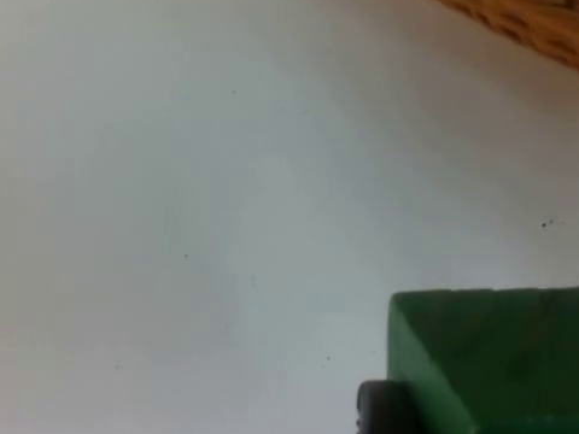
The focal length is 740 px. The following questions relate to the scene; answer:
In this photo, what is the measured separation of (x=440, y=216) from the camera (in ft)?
1.06

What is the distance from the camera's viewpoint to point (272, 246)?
12.31 inches

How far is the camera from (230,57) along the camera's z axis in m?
0.33

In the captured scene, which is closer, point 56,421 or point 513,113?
point 56,421

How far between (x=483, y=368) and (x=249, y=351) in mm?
214

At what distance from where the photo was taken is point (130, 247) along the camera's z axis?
0.30 meters

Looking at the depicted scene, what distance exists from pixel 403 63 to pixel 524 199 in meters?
0.08

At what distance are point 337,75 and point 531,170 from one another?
0.10 m

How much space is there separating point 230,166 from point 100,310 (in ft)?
0.27

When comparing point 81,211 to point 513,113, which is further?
point 513,113

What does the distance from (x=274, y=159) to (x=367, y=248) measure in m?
0.06

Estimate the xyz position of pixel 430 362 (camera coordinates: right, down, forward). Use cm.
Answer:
(1.9, 2.0, 10.1)

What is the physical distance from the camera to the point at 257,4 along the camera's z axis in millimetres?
332

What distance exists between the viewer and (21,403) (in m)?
0.29

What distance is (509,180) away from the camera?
1.088ft

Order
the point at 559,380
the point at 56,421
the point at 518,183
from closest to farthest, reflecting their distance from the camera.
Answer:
the point at 559,380 → the point at 56,421 → the point at 518,183

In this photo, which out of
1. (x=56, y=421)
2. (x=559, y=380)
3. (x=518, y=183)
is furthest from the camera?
(x=518, y=183)

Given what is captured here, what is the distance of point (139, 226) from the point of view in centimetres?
30.7

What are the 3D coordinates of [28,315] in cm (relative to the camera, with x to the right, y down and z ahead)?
(-10.5, 3.9, 29.5)

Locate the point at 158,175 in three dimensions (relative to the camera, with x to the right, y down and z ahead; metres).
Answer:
(-0.055, -0.018, 0.312)

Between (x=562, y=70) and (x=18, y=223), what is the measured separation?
249 mm

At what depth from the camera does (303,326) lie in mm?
308

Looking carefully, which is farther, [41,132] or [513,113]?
[513,113]
